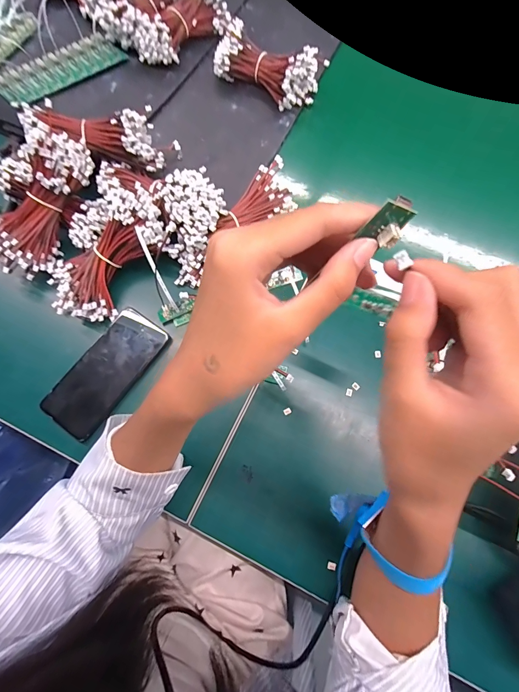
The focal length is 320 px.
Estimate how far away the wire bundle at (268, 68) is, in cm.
50.7
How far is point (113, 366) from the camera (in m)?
0.389
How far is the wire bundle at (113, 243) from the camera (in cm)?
39.8
